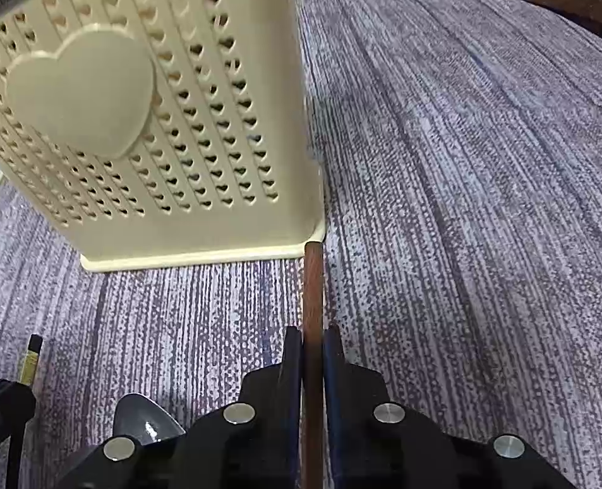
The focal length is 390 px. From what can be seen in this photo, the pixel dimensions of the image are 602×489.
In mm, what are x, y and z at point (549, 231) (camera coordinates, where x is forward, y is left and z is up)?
(159, -119, 6)

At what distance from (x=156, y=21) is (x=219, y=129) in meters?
0.042

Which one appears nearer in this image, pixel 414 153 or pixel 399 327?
pixel 399 327

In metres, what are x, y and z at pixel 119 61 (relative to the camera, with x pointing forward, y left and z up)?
(0.092, 0.051, 0.051)

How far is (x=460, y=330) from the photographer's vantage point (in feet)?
0.461

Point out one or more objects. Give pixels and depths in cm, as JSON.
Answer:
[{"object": "long brown wooden stick", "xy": [312, 287], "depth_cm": 13.6}]

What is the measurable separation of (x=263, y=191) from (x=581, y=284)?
0.144m

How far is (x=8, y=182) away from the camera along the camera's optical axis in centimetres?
25.7

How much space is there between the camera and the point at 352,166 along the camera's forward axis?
0.201 metres

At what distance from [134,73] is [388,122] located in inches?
6.32

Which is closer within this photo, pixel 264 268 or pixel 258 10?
pixel 258 10

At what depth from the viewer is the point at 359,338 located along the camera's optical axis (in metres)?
0.146

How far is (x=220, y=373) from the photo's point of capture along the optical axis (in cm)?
14.6

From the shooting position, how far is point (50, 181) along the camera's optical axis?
134 millimetres

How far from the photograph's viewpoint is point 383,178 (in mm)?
193

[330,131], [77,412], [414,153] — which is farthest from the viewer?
[330,131]

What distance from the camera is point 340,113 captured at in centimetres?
22.9

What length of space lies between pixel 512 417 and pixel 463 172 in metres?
0.124
